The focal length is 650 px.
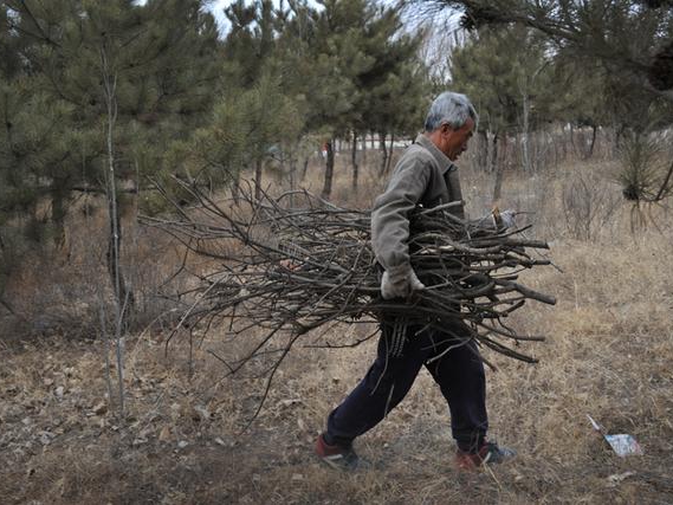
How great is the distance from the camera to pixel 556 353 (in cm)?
445

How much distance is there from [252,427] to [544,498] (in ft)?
5.47

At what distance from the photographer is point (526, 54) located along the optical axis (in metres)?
3.07

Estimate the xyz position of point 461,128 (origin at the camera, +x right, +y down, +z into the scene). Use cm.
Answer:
(51, -50, 265)

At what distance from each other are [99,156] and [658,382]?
4073mm

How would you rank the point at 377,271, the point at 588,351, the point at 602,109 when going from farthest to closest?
1. the point at 588,351
2. the point at 602,109
3. the point at 377,271

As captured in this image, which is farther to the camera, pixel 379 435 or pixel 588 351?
pixel 588 351

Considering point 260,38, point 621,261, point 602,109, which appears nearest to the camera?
point 602,109

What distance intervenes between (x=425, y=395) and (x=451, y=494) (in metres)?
1.15

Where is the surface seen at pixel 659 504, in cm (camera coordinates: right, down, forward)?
(137, 107, 279)

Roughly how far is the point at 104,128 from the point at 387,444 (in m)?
2.75

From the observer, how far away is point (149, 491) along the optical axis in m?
3.00

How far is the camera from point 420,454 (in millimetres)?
3307

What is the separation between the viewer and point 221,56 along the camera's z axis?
6785 millimetres

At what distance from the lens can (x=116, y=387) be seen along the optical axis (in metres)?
4.29

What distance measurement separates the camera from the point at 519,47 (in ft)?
9.68

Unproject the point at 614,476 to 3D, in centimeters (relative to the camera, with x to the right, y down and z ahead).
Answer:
(127, 102, 300)

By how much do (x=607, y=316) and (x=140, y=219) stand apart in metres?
3.55

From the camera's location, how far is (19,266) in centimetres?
488

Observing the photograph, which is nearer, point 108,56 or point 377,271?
point 377,271

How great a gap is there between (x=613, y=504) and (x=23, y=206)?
13.8 feet

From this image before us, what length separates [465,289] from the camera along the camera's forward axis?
2.50 metres

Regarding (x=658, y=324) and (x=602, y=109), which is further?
(x=658, y=324)
